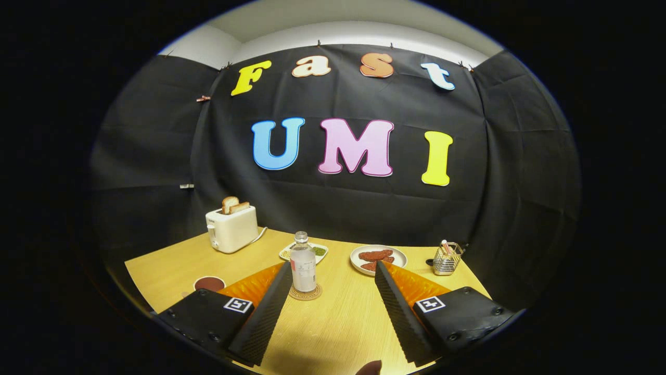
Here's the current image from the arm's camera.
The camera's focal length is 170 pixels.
less depth (the spot at pixel <269, 259> vs the round coaster at <305, 294>): The round coaster at <305, 294>
spatial distance the spot at pixel <339, 129> to the round coaster at <305, 294>: 75.4 cm
viewer distance to the spot at pixel <263, 125>: 81.7 cm
closer to viewer the spot at pixel <339, 129> vs the spot at pixel <228, 166>: The spot at pixel <339, 129>
the spot at pixel <297, 315> camera range: 25.9 cm
viewer distance to the spot at pixel <383, 127>: 72.5 cm
straight-line distance the spot at pixel <269, 259> to the spot at pixel <263, 125>: 78.3 cm
